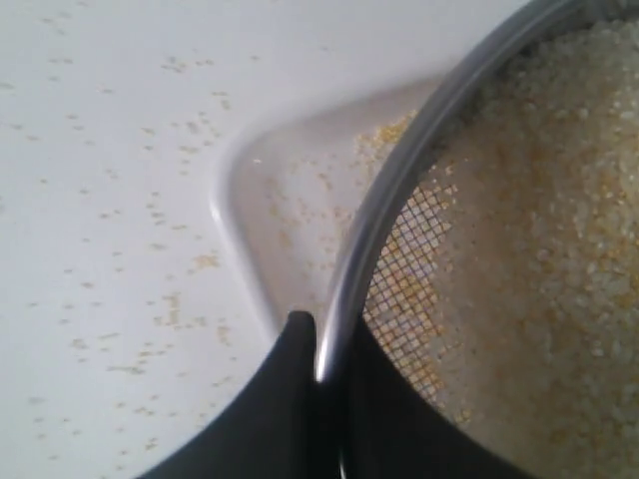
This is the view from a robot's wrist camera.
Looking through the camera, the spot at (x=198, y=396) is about 18 centimeters away.
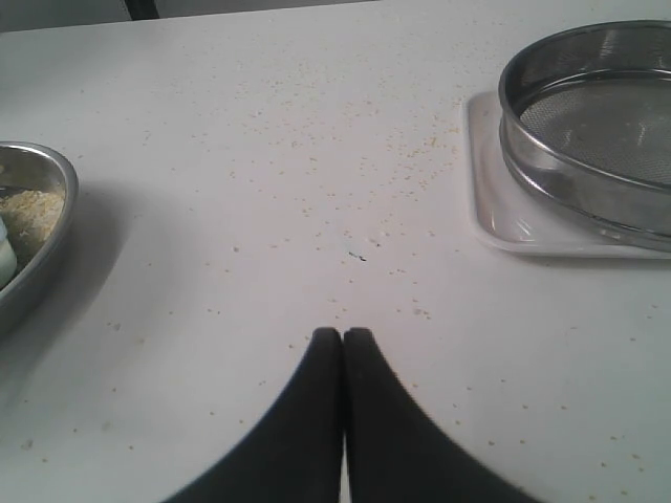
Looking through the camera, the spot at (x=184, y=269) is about 34 centimeters away.
